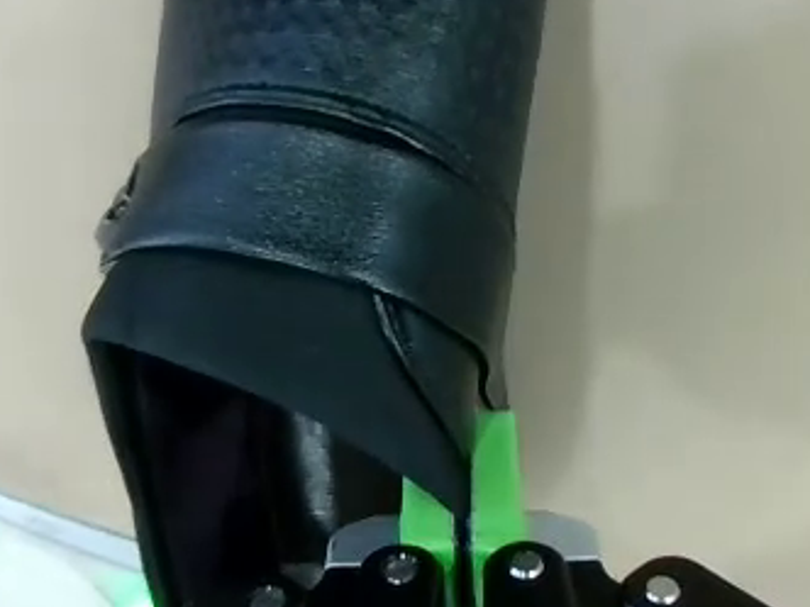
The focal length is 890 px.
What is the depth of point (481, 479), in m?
0.123
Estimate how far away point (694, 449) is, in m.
0.228
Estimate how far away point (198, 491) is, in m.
0.147
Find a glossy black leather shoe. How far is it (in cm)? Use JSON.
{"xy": [296, 323], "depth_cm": 11.7}
